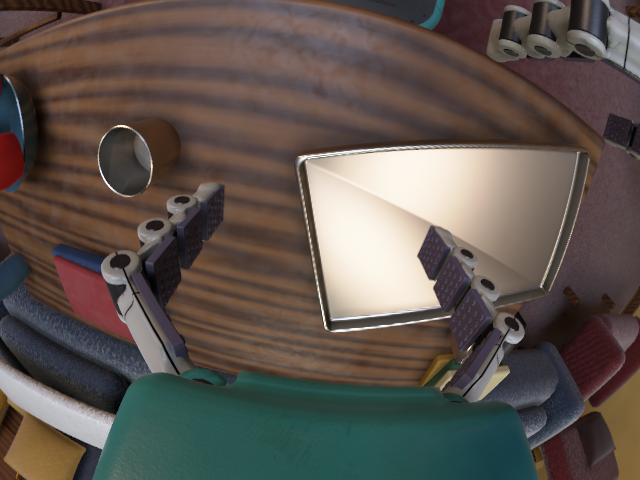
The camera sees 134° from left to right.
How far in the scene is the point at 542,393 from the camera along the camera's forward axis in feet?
2.482

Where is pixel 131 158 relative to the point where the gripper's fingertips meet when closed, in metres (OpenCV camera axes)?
(-0.300, -0.118, 0.195)

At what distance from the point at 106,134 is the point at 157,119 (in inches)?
3.34

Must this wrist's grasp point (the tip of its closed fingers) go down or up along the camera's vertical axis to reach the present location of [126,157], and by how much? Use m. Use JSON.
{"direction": "up", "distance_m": 0.116}

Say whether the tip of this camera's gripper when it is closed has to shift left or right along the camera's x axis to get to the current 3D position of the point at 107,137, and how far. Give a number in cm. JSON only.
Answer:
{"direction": "left", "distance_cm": 28.7}

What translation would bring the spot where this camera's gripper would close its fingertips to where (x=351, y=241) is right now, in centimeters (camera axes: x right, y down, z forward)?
(4.6, 1.3, 28.2)

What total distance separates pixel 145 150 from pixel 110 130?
9.5cm

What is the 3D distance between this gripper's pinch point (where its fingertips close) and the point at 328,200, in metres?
0.251

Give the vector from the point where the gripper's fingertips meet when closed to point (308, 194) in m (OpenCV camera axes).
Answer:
(-0.021, -0.055, 0.240)

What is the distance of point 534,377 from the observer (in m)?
0.789

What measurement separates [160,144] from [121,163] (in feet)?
0.307

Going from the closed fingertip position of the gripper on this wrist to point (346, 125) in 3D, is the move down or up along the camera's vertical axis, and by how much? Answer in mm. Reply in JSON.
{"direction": "up", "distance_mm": 144}

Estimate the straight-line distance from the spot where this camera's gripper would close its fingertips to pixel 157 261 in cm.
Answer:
9.2

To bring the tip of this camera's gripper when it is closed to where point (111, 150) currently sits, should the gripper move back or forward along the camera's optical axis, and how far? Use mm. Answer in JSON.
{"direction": "forward", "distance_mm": 147}

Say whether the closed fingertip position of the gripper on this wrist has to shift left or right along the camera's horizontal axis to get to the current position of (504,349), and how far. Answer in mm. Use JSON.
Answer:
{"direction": "right", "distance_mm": 67}

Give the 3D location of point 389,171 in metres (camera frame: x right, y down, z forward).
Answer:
(0.098, -0.097, 0.369)

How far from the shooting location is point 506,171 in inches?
14.05

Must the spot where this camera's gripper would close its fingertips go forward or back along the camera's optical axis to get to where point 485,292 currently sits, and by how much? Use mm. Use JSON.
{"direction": "back", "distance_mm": 49}

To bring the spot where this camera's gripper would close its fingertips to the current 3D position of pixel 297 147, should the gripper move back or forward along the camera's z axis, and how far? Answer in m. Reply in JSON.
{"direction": "forward", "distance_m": 0.214}

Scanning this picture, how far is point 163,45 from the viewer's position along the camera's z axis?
276 mm
